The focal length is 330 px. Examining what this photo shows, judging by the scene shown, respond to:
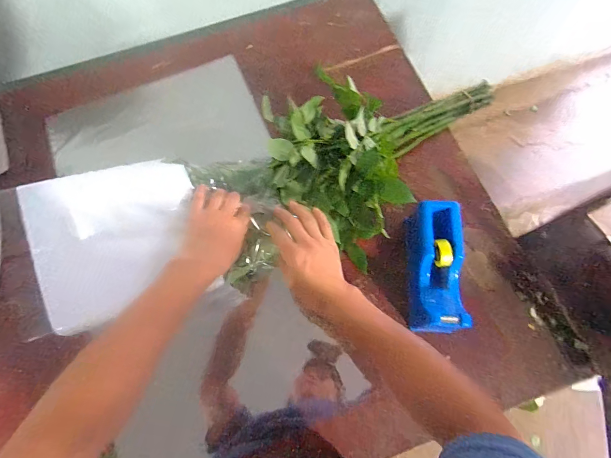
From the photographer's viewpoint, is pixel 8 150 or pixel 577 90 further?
pixel 577 90

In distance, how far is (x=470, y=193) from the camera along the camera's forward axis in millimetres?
618

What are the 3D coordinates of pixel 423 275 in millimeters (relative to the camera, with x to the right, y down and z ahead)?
(186, 74, 525)

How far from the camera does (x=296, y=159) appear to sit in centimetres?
53.7

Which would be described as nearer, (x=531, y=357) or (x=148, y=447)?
(x=531, y=357)

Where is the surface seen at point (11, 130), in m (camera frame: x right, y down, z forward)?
(-0.622, -0.208, 0.710)

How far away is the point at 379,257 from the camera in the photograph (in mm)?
573

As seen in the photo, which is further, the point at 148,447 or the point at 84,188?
the point at 148,447

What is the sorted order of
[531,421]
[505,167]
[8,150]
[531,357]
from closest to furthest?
[531,357] < [8,150] < [531,421] < [505,167]

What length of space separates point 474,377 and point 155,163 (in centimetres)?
59.5

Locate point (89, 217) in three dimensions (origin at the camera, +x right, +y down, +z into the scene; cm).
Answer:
(-28.6, -1.5, 44.3)

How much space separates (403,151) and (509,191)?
1.120 meters

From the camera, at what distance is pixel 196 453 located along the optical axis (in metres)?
0.636

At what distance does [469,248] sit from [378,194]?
0.741ft

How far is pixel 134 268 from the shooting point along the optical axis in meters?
0.448

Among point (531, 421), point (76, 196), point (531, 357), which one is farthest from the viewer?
point (531, 421)

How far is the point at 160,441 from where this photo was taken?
24.32 inches

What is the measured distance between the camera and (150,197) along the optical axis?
1.562 ft

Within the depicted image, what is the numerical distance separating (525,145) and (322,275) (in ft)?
4.850

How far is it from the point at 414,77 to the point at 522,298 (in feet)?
1.666

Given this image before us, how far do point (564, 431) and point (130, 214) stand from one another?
1546 millimetres

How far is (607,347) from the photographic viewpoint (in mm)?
492

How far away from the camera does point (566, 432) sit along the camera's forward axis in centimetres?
116.7
